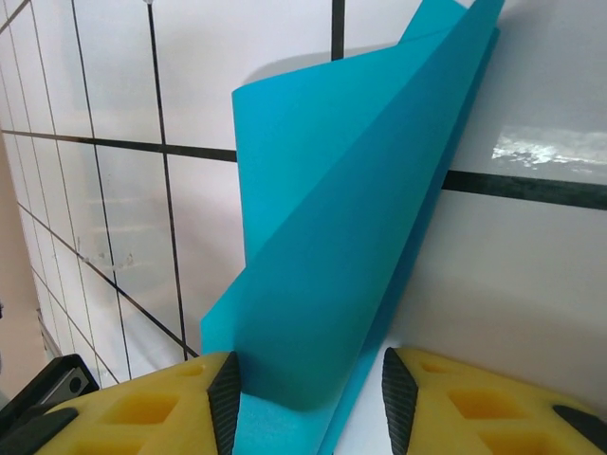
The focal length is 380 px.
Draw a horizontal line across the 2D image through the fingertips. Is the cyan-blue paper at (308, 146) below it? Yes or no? No
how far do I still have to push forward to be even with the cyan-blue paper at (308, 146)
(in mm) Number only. 25
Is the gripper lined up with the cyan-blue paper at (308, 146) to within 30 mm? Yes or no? No
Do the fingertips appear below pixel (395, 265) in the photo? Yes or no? Yes
